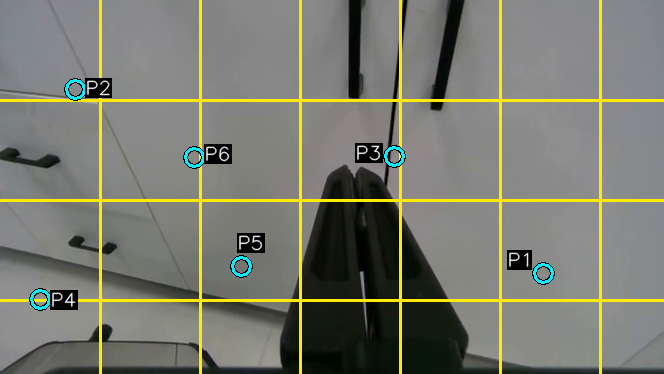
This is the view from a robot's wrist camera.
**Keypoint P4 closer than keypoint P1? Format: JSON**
{"estimate": false}

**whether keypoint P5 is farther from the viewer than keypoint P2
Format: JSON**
{"estimate": true}

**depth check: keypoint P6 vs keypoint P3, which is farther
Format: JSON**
{"estimate": "keypoint P6"}

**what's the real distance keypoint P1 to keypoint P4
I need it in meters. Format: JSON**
{"estimate_m": 1.047}

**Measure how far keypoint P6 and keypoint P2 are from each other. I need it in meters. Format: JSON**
{"estimate_m": 0.173}

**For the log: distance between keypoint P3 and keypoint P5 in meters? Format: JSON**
{"estimate_m": 0.357}

